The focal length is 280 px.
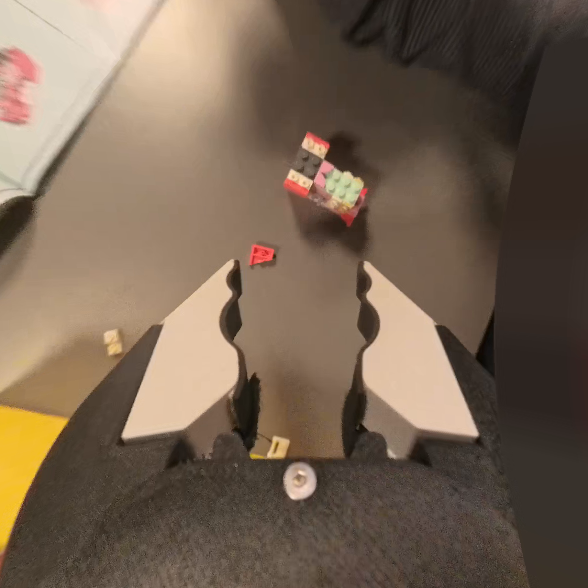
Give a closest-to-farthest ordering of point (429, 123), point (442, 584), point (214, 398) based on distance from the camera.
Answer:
point (442, 584)
point (214, 398)
point (429, 123)

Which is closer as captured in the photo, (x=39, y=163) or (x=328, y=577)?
(x=328, y=577)

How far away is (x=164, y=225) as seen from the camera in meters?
0.204

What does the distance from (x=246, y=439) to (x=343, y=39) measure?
0.319 metres

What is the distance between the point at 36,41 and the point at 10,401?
241 mm

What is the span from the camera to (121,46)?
18.9cm

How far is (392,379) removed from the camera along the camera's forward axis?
2.88 inches

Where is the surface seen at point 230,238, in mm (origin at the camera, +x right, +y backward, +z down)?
(-48, -211, -43)

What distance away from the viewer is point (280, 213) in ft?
0.702

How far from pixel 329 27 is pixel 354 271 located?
0.603ft

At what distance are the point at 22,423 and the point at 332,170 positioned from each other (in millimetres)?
261

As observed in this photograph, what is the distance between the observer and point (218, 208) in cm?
20.8

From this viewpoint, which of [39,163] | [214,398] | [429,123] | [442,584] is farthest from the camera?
[429,123]

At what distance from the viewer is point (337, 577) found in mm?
40

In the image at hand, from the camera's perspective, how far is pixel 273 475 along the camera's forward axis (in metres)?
0.051

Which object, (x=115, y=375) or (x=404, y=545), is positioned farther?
(x=115, y=375)

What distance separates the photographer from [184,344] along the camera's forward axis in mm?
85

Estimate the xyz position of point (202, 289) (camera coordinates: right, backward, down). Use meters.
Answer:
(-0.036, -0.111, -0.002)

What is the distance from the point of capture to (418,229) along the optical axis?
22.9 cm

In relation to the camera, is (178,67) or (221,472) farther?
(178,67)

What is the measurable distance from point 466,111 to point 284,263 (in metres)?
0.198

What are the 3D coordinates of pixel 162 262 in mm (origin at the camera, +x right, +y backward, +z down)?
(-96, -207, -23)

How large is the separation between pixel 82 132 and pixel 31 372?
17.0 centimetres
